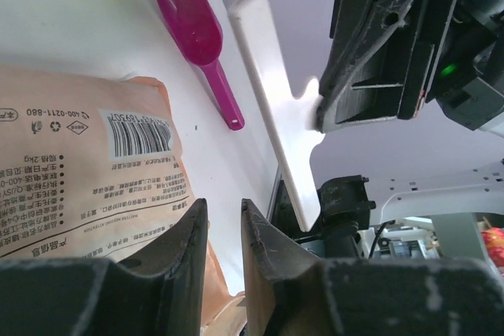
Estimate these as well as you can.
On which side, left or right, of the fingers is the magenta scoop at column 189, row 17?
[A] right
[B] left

B

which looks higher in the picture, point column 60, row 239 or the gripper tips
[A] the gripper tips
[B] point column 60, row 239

A

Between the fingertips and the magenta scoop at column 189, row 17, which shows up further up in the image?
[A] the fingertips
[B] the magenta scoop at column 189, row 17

B

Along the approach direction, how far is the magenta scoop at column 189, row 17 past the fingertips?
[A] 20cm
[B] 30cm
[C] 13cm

B

